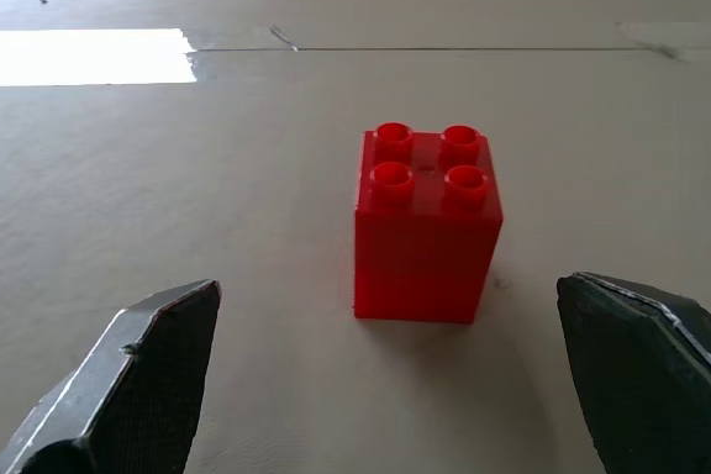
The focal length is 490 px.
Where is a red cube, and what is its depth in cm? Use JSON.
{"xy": [427, 209], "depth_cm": 10.1}
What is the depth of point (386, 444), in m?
0.10
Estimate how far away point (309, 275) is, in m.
0.13
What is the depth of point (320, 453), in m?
0.10
